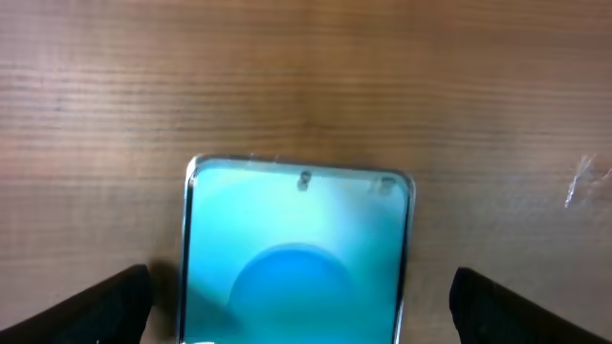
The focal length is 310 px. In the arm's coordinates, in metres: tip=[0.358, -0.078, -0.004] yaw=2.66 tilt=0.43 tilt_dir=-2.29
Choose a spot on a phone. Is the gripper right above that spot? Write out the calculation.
Phone: pixel (298, 258)
Going straight down, the gripper lands at: (301, 275)
Offset right in the image ~ -0.001 m
Offset up in the image ~ 0.005 m
Image right, in the arm's axes = (cos(yaw), sin(yaw)) = (cos(2.66), sin(2.66)) = (-0.886, 0.463)
Image up, in the arm's axes = (-sin(yaw), cos(yaw)) = (-0.463, -0.886)
Move = offset right * image right + offset up * image up = -0.001 * (-0.886, 0.463) + 0.005 * (-0.463, -0.886) = (-0.001, -0.005) m
New position = tip + move = (0.358, -0.078) + (-0.001, -0.005) = (0.357, -0.083) m
Length of the move = sqrt((-0.001)**2 + (-0.005)**2) = 0.005 m
Lined up (within 0.02 m)? 0.005 < 0.02, so yes
